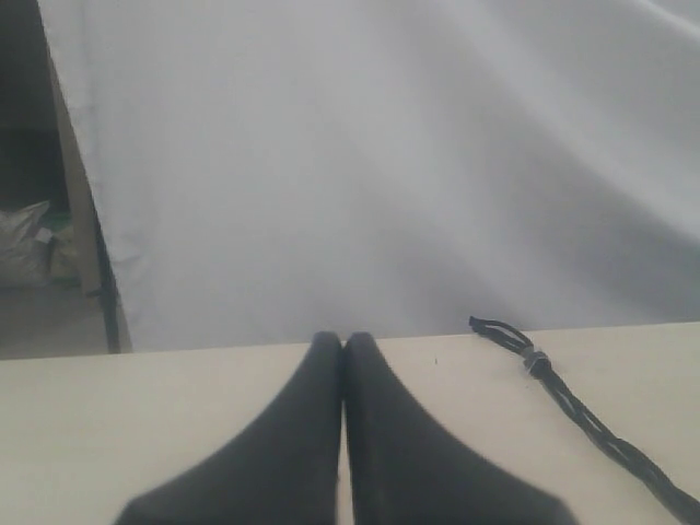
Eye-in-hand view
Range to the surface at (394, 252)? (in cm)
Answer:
roughly 83.4cm
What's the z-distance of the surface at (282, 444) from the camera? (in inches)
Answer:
roughly 2.8in
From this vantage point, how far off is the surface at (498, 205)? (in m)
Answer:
roughly 0.821m
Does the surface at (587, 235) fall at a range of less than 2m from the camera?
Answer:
yep
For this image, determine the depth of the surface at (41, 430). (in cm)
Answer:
roughly 52.8cm
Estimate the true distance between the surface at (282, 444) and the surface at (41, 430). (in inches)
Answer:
roughly 22.2in
